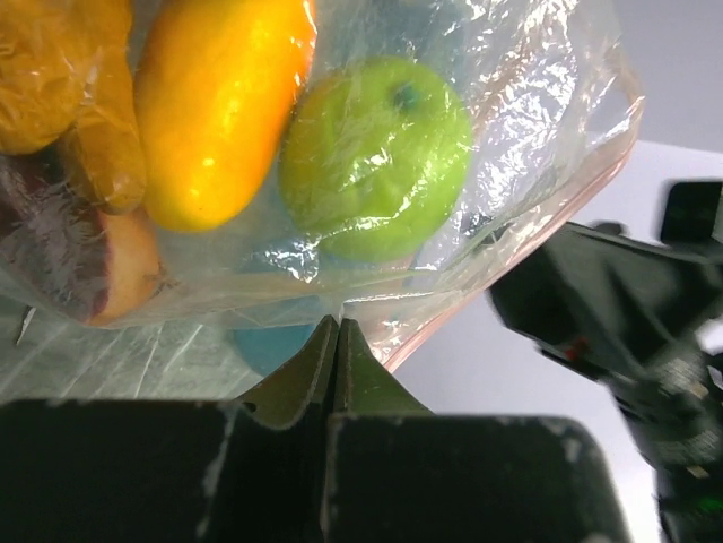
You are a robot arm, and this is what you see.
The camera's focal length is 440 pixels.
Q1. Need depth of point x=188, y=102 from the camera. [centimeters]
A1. 11.8 centimeters

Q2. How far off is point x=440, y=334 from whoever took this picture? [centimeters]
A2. 78.7 centimeters

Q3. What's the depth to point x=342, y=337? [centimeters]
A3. 12.2 centimeters

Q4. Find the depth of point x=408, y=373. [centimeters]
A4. 78.4 centimeters

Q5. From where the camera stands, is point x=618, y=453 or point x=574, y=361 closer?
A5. point x=574, y=361

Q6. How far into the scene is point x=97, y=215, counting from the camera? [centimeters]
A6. 11.4 centimeters

